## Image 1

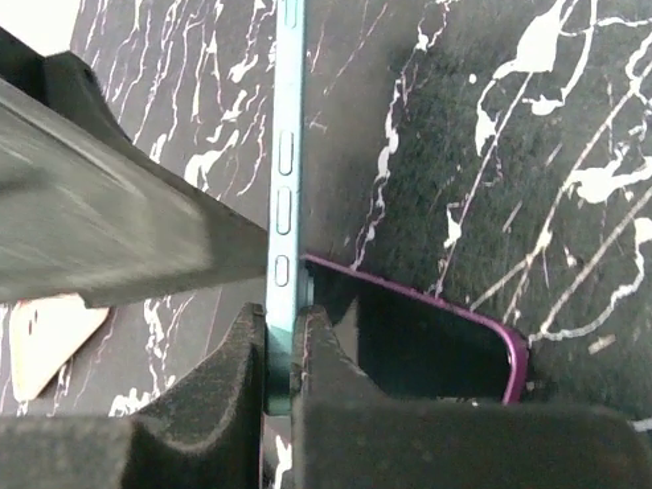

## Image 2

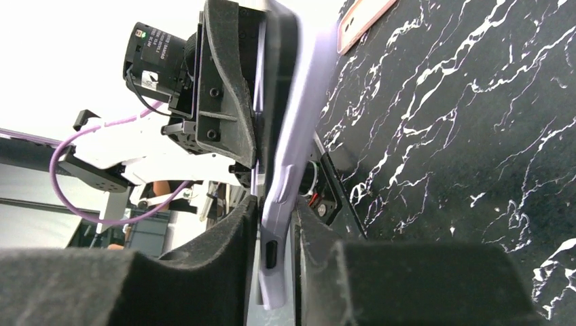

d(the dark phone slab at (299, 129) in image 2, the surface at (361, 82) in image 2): 38.6 cm
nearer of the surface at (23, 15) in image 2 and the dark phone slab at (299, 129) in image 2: the dark phone slab at (299, 129) in image 2
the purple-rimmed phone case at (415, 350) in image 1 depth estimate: 18.4 cm
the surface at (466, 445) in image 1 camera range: 3.3 cm
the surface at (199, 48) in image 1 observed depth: 32.0 cm
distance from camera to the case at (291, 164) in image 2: 12.4 cm
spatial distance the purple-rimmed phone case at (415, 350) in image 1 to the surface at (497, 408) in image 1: 15.2 cm
